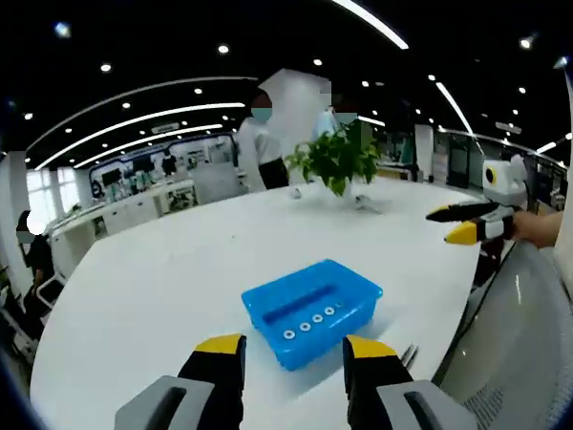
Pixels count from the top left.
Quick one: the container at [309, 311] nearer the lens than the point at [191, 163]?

Yes

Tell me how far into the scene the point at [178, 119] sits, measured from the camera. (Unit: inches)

Around 175.3 in.

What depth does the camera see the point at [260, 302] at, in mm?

274 mm, roughly.

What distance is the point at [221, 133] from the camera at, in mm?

That's 5006 mm.

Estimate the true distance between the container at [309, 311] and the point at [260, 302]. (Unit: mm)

My estimate is 79 mm.

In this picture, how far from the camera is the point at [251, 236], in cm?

The camera is 59.1 cm from the point at [251, 236].

